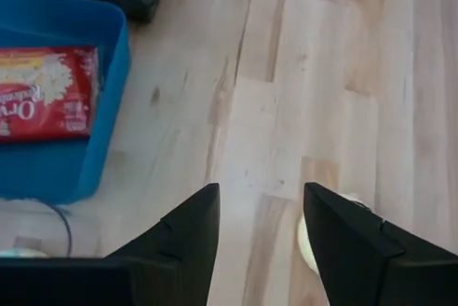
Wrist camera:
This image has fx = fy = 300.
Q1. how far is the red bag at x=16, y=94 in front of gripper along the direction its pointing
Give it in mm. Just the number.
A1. 183

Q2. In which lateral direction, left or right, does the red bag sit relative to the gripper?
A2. left

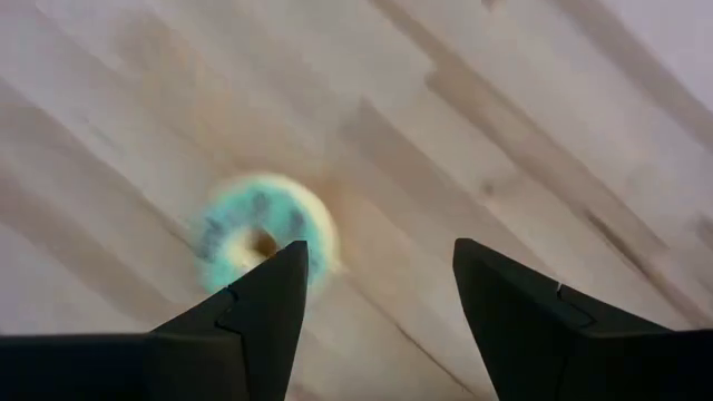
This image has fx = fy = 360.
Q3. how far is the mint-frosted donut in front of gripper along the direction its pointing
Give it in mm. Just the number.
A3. 88

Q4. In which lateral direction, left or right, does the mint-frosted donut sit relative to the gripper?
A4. left

